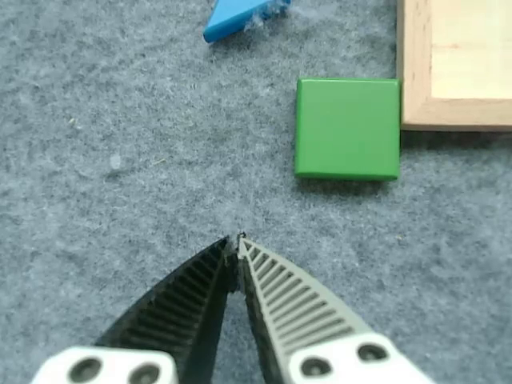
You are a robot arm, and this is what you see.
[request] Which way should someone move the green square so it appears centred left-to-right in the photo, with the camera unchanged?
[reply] Left
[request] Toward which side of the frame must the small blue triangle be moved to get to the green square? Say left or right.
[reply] Right
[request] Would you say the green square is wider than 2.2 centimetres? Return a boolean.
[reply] True
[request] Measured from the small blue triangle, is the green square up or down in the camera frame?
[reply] Down
